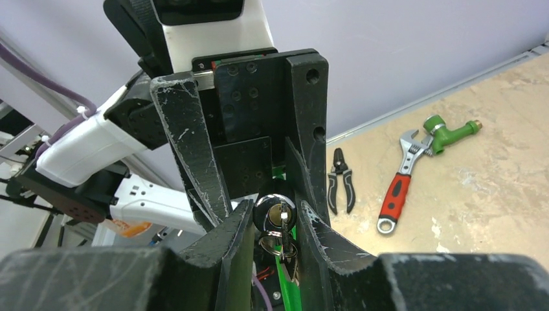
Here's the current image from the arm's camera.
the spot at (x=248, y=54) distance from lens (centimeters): 16.0
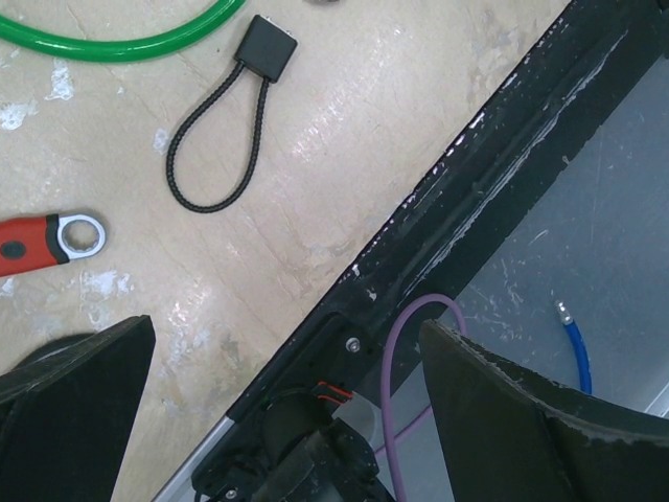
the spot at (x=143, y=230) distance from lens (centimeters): 31.6
